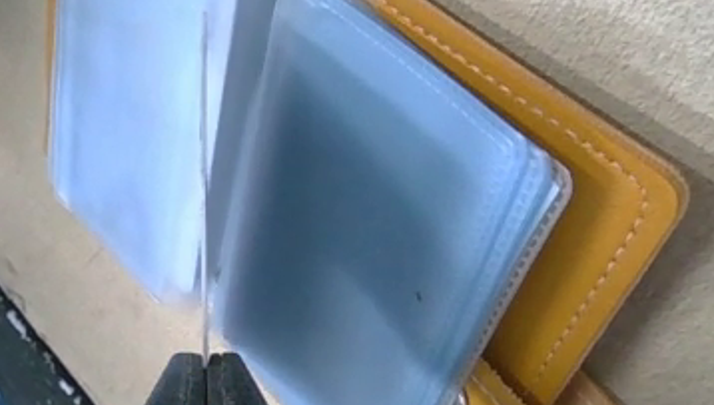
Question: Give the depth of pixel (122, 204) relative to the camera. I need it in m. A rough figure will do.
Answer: 0.21 m

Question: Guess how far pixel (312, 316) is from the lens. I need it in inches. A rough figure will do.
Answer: 7 in

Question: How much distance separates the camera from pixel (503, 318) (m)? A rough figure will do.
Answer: 0.14 m

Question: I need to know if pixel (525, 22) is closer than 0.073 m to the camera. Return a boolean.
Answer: False

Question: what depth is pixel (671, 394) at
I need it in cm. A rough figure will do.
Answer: 14 cm

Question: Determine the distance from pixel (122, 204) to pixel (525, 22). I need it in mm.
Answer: 109 mm

